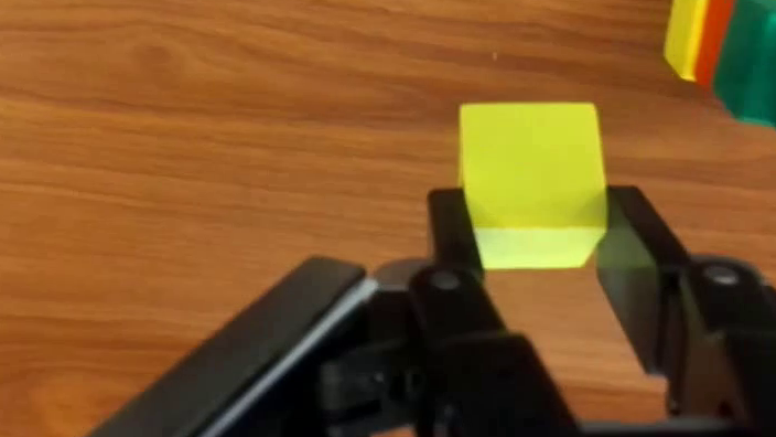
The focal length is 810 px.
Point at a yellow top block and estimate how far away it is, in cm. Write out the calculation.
Position in the image: (528, 144)
Opposite edges: (531, 104), (534, 267)
Apparent span = √((534 − 531)² + (267 − 104)²) = 163 px
Real span ≈ 3.4 cm
Distance = focal length × real span / apparent span = 810 × 3.4 / 163 = 16.9 cm
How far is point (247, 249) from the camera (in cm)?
36.5
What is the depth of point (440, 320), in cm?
11.4
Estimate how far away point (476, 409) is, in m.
0.091
